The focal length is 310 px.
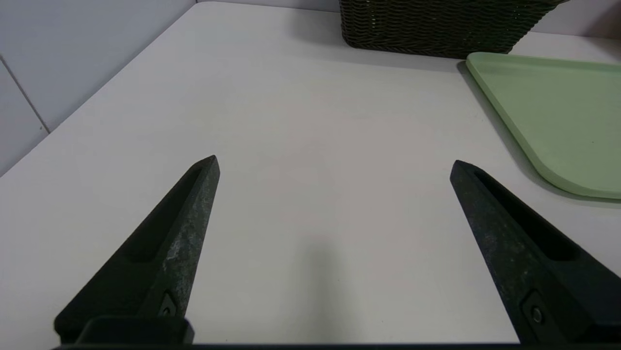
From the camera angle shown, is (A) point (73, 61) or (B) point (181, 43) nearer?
(A) point (73, 61)

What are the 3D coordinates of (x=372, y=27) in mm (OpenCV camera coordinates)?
(82, -196, 408)

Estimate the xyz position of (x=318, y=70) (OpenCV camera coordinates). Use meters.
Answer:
(0.010, -0.131, 0.386)

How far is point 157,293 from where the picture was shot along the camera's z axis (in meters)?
0.07

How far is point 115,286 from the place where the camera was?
6.6 cm

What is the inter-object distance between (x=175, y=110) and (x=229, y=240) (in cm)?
16.8

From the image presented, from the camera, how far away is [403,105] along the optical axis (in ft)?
1.12

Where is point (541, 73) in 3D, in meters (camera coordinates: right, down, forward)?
(0.311, -0.139, 0.416)

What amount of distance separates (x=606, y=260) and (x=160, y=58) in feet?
1.55

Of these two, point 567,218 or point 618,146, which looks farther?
point 618,146

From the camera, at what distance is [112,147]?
0.26m

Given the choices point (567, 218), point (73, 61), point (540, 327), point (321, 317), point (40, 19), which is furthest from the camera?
point (73, 61)

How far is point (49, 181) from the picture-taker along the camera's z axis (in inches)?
9.14

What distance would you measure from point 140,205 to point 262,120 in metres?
0.13

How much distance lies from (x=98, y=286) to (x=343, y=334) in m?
0.13

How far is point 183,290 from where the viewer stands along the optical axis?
0.08 metres

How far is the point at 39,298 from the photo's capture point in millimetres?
171

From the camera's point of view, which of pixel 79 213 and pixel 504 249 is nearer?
pixel 504 249

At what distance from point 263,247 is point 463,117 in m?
0.26

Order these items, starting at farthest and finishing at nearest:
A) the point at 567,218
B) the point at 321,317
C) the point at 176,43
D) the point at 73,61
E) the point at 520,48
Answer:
the point at 520,48 > the point at 176,43 > the point at 73,61 > the point at 567,218 > the point at 321,317

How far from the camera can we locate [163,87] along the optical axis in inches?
13.30

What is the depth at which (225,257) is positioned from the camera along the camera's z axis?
0.20 m

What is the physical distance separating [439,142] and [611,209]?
0.458ft
